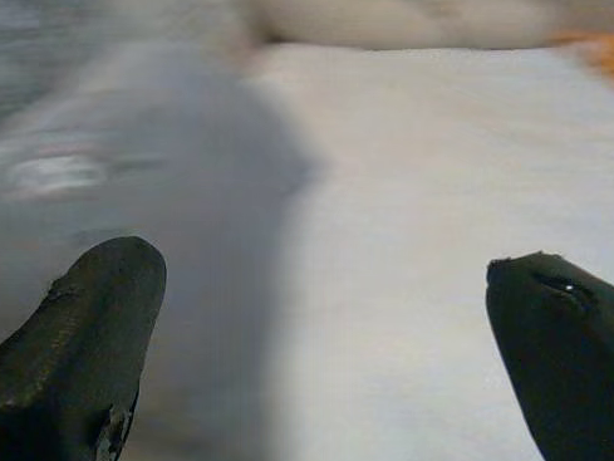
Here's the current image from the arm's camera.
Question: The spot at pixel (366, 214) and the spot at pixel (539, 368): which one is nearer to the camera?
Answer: spot at pixel (539, 368)

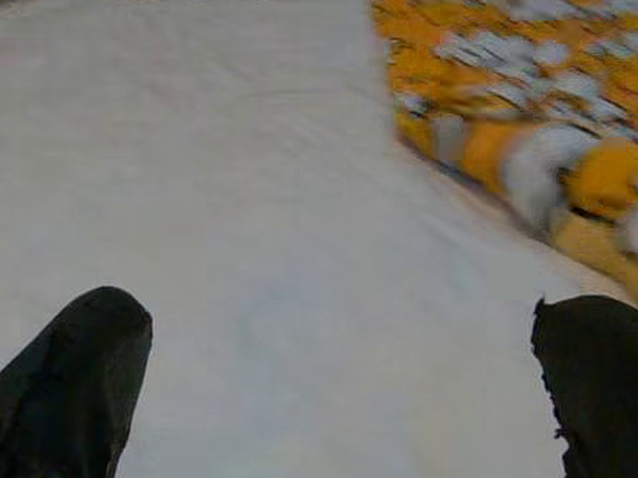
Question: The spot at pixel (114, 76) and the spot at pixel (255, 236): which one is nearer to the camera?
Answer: spot at pixel (255, 236)

